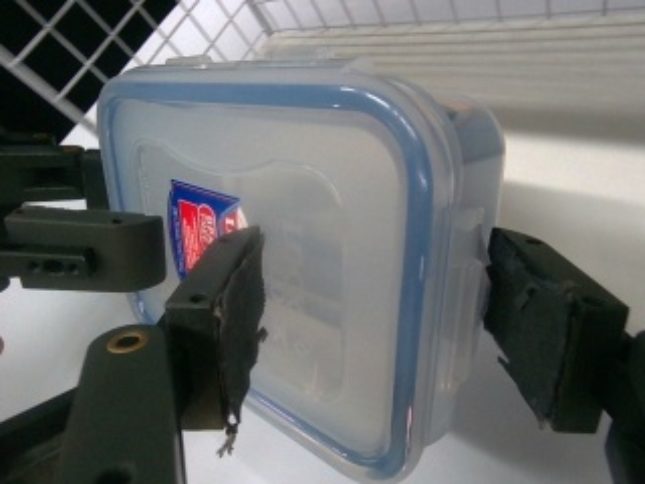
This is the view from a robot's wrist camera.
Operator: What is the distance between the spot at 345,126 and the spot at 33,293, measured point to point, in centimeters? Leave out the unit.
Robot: 36.2
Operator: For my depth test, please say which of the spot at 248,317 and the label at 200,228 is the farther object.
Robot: label at 200,228
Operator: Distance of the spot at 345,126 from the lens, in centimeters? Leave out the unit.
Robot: 7.6
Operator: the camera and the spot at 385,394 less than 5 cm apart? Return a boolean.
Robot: False
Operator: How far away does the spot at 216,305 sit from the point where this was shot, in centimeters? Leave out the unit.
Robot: 6.9
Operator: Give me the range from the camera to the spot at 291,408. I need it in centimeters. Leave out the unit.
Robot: 10.9
